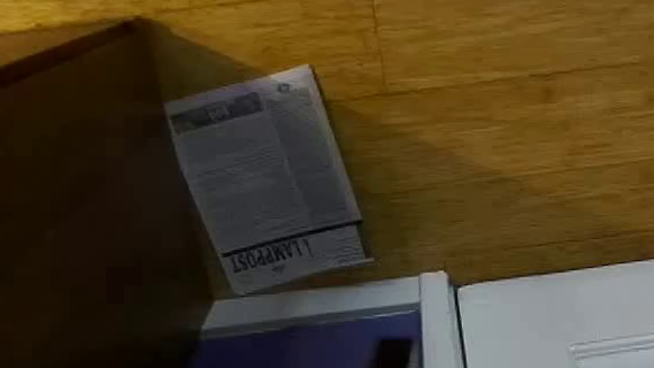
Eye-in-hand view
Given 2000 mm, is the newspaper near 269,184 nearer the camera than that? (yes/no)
yes
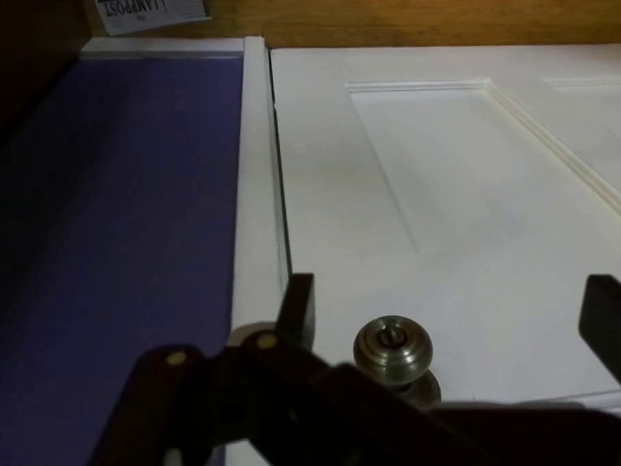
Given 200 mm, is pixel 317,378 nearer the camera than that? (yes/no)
yes
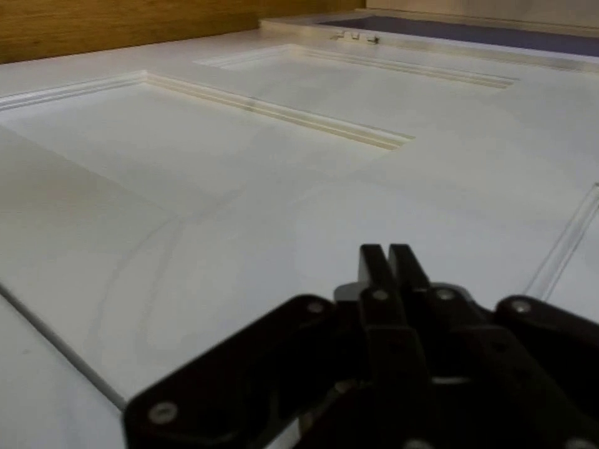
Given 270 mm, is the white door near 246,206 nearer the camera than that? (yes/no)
no
